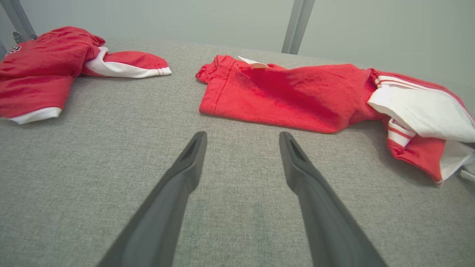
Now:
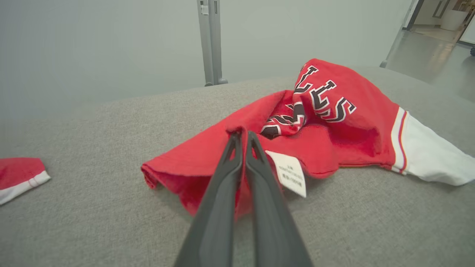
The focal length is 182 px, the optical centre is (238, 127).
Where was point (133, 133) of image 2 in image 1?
hidden
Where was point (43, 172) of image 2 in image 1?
[167, 67]
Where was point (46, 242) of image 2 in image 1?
[168, 107]
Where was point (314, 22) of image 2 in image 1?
[414, 24]
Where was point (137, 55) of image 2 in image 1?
[230, 15]
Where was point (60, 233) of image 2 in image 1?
[177, 105]
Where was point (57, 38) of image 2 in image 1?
out of view
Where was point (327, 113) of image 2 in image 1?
moved
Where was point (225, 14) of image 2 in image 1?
out of view
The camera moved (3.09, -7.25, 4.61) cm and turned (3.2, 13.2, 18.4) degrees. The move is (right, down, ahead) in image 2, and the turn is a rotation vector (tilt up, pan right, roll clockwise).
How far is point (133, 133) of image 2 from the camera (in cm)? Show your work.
In image 1: hidden, so can't triangulate
Depth ≈ 23.8 cm
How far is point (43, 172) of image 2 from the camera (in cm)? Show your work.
In image 1: (167, 67)
Lens distortion: too large to triangulate
Depth ≈ 17.7 cm
